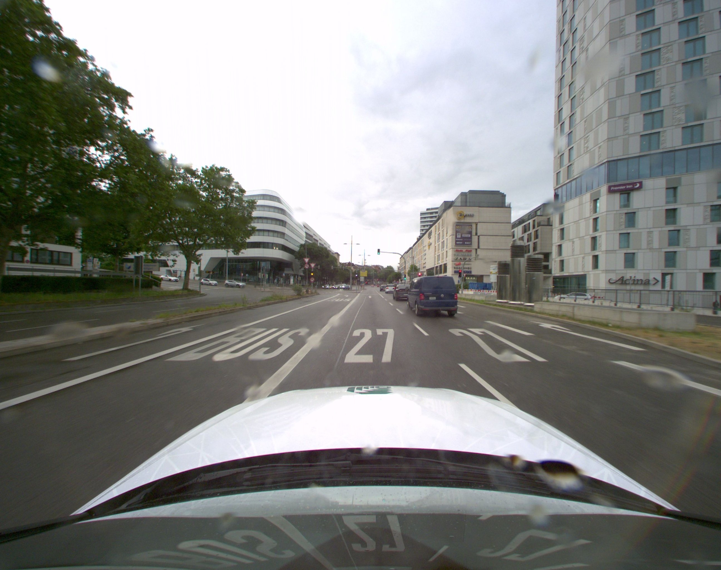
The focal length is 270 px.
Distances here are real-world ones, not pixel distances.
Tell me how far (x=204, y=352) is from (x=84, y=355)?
2.44m

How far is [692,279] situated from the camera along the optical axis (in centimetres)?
3554

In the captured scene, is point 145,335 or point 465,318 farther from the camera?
point 465,318

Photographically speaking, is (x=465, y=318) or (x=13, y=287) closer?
(x=465, y=318)

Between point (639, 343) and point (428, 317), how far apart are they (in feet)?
22.9

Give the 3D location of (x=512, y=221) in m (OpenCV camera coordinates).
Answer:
(36.46, -15.12, 66.92)

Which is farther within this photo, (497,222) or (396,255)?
(497,222)

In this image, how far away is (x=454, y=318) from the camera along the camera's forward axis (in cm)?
1213

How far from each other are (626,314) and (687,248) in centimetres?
4348

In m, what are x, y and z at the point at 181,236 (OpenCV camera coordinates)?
(-24.16, -6.08, 35.45)

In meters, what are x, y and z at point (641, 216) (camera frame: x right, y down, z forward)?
(38.99, -9.34, 38.05)

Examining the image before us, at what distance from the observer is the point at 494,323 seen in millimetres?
10585

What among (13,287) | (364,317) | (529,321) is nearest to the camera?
(529,321)

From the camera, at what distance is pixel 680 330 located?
28.3ft

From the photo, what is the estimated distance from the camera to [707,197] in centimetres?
3508

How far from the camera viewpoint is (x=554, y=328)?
9.15 meters

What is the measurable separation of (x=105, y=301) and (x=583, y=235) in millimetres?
61098

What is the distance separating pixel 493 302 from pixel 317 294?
26.0 m

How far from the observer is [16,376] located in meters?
4.52

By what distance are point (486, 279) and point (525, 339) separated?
212 ft

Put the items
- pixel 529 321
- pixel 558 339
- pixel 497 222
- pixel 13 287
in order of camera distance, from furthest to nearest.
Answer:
1. pixel 497 222
2. pixel 13 287
3. pixel 529 321
4. pixel 558 339

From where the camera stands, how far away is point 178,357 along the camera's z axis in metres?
5.74

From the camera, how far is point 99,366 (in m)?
4.99
